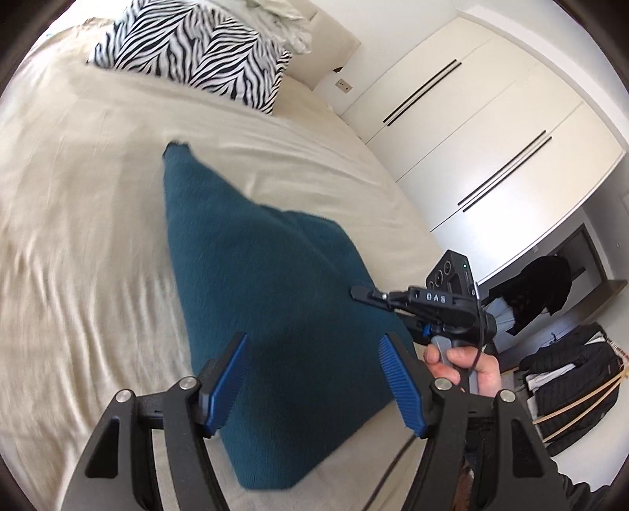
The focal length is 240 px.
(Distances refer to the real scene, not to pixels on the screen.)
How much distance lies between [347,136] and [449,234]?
1009mm

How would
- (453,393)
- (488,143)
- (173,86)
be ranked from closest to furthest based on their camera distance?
(453,393) → (173,86) → (488,143)

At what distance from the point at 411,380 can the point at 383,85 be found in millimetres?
2377

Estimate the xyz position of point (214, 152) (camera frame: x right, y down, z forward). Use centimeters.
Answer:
(-14.5, -17.1, 30.1)

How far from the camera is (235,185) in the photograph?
29.4 centimetres

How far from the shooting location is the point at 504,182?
3.780 ft

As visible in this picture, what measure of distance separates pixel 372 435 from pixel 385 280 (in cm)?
26.8

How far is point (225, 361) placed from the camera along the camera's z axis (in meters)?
0.09

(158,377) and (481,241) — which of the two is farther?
(481,241)

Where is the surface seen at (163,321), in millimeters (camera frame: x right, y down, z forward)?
(-116, 40, 157)

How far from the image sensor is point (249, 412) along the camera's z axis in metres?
0.14

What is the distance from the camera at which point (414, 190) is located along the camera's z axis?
5.304 ft

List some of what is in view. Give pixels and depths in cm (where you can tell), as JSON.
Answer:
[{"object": "teal cloth", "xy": [271, 315]}, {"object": "bed", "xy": [79, 220]}, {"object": "wardrobe", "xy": [484, 130], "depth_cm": 117.2}, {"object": "zebra pillow", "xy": [205, 51]}]

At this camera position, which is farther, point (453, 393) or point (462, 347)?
point (462, 347)

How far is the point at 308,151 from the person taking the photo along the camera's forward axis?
0.53m

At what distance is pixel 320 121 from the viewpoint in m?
0.84

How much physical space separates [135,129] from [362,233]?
433 millimetres

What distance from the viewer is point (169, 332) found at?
15.5 centimetres
